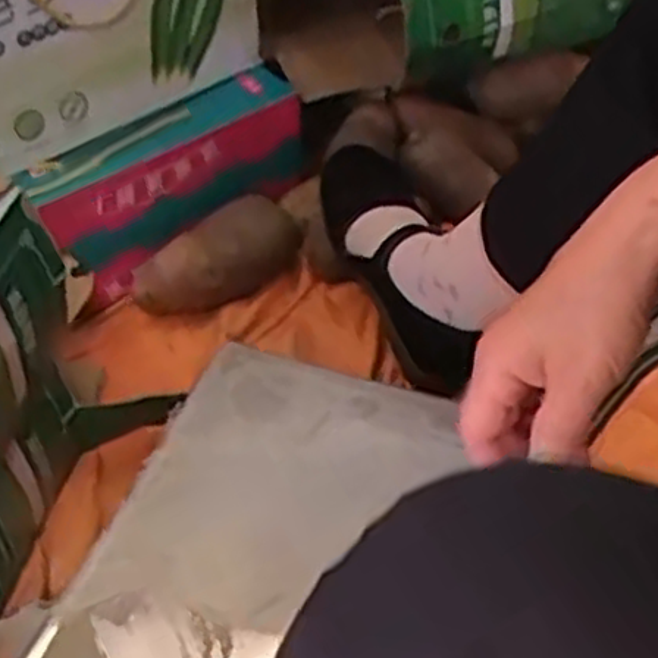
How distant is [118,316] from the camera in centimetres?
86.7

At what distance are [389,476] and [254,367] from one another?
0.145 meters

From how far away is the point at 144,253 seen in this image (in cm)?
88.5

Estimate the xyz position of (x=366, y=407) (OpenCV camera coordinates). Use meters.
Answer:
(0.027, 0.056, 0.701)

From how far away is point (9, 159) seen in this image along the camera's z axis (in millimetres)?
844

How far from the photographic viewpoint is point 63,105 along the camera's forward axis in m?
0.841

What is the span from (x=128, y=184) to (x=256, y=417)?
274 mm

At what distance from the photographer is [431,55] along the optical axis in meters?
0.930

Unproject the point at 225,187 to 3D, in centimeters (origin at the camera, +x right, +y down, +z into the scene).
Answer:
(-9.8, -13.4, 93.4)

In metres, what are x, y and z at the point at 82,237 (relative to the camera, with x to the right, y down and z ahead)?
(-0.217, -0.081, 0.865)

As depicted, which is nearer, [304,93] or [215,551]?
[215,551]

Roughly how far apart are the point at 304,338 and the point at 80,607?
367mm

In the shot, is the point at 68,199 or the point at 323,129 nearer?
the point at 68,199

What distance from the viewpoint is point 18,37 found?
0.789 m

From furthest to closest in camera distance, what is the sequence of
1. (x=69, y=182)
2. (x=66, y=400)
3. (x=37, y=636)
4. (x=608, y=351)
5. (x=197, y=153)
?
(x=197, y=153) → (x=69, y=182) → (x=66, y=400) → (x=37, y=636) → (x=608, y=351)

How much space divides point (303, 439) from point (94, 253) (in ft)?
0.999

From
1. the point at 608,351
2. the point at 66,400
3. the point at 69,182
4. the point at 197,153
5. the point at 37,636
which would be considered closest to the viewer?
the point at 608,351

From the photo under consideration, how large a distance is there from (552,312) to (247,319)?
0.503 meters

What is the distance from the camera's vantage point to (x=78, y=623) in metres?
0.577

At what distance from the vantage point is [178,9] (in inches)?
34.48

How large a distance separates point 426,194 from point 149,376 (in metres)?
0.323

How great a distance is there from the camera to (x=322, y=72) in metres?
0.958
